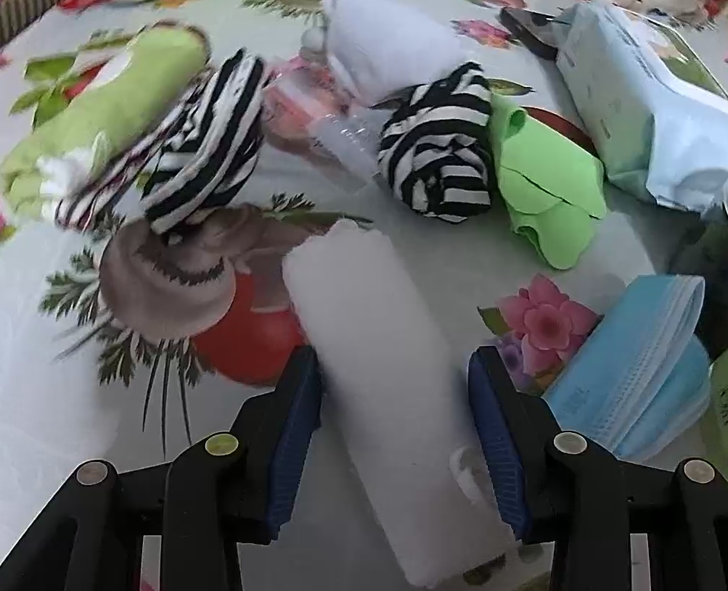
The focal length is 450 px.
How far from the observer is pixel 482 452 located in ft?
0.346

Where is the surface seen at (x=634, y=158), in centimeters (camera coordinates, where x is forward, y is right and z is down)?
(17.0, 12.3, -6.0)

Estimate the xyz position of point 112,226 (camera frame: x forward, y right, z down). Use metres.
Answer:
(0.152, -0.097, -0.024)

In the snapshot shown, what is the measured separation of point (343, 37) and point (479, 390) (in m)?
0.167

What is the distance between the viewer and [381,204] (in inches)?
6.78

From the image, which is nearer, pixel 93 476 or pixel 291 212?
pixel 93 476

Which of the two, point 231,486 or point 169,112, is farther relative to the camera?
point 169,112

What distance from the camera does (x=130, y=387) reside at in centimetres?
12.1

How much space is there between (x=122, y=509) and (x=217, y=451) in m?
0.023

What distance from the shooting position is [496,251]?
0.166m

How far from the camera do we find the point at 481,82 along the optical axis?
158 millimetres

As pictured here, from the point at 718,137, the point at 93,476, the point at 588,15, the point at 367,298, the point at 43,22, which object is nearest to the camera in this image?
the point at 93,476

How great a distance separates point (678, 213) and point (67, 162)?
28.4cm

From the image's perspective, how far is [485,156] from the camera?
0.157 metres

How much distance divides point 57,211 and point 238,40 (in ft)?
0.545

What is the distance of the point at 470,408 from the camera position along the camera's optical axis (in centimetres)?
11.3

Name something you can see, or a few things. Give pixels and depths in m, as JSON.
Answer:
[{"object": "rolled white towel", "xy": [387, 376], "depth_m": 0.115}, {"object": "green cloth", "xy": [546, 187], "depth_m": 0.175}]

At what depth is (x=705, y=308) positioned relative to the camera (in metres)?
0.148
